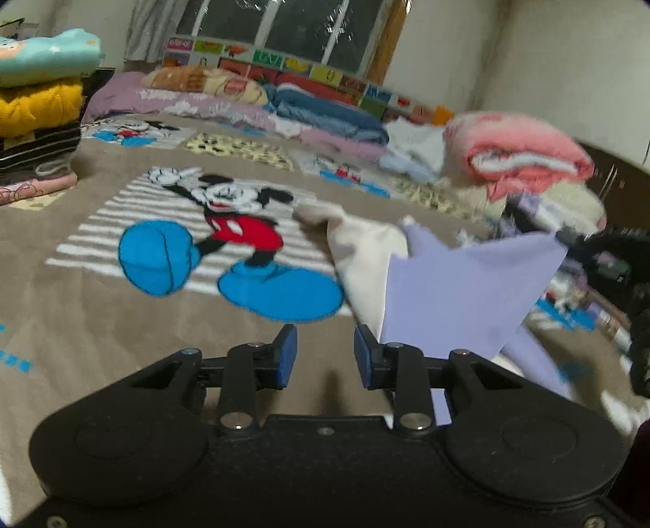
shallower of pixel (321, 85) and pixel (522, 233) - Pixel (522, 233)
pixel (333, 403) depth estimate - 168 mm
depth order pixel (356, 391) vs pixel (566, 184) - farther - Pixel (566, 184)
pixel (289, 62) vs pixel (526, 341) depth delta - 1124 mm
